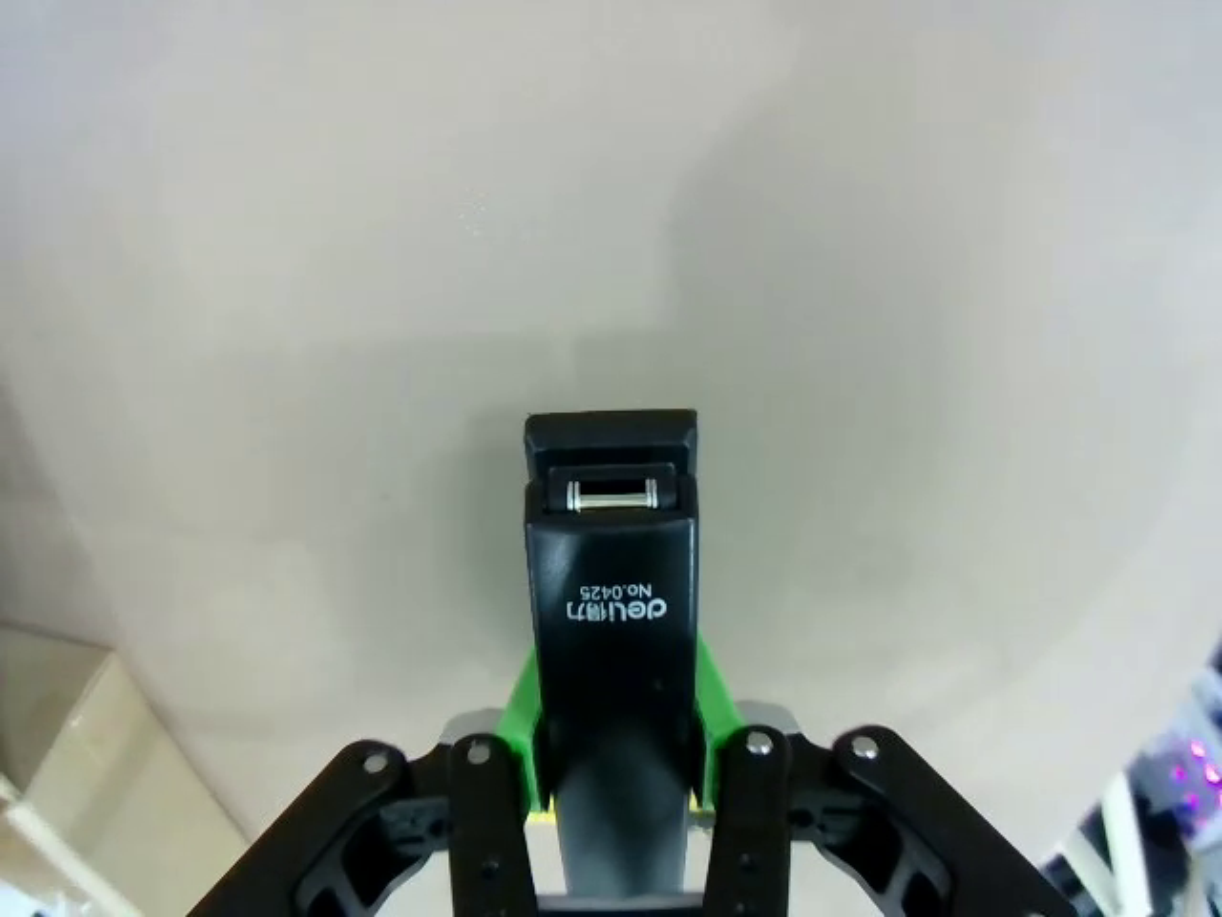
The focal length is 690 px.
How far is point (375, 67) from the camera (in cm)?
12.2
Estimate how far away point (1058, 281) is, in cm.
14.3
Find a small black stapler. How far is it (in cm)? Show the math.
Position in the image: (611, 575)
Opposite edges: (530, 656), (697, 651)
Size in pixels = √((697 − 530)² + (656 − 651)²) = 167 px
True size ≈ 2.8 cm
Depth = focal length × true size ÷ size in pixels = 690 × 2.8 ÷ 167 = 11.6 cm
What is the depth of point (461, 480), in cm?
18.0
